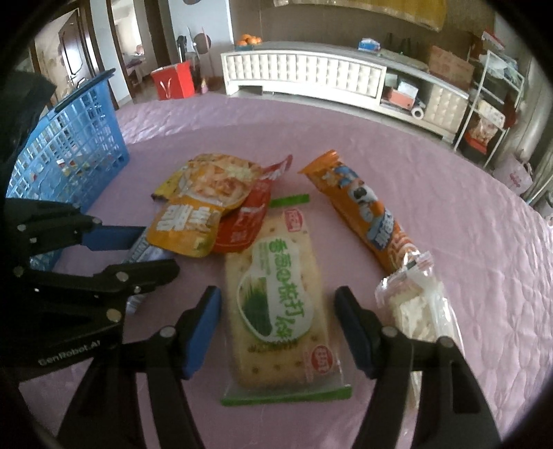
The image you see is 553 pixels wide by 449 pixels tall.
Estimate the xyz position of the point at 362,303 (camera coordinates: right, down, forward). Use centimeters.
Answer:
(5.1, 4.1, 11.5)

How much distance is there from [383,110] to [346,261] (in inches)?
54.70

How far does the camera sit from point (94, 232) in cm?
9.8

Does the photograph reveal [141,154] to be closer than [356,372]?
No

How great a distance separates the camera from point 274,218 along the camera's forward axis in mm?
134

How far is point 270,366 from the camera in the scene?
0.09 m

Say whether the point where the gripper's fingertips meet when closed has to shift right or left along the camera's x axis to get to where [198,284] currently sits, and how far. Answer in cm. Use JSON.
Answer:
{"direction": "left", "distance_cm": 5.1}

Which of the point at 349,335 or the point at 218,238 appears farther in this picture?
the point at 218,238

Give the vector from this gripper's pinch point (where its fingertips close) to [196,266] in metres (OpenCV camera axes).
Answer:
(-0.055, -0.016, 0.003)

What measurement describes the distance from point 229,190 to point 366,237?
98 millimetres

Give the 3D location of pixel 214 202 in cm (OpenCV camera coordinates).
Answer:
(-4.2, -2.2, 13.7)

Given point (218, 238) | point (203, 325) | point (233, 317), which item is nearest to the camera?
point (203, 325)

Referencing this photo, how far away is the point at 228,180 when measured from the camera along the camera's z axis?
5.84 inches

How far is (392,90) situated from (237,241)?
1.40m

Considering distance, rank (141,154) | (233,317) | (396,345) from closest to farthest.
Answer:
(396,345), (233,317), (141,154)

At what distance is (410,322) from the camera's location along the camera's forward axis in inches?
3.40

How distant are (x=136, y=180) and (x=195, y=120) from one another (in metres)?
0.13

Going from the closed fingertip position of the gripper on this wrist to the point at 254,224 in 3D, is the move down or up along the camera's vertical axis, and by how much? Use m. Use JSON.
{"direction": "up", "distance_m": 0.043}

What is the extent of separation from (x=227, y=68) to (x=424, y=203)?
1.66 m

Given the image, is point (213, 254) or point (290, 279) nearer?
point (290, 279)

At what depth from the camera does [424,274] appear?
10.2cm

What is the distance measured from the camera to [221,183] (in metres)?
0.15

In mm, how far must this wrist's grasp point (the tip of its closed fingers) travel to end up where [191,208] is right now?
80

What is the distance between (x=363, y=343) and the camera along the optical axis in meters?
0.07

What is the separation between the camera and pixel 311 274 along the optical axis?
0.372 feet

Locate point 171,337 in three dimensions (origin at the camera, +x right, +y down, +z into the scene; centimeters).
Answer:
(-4.0, 4.0, 6.7)

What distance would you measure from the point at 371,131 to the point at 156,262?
26.0 centimetres
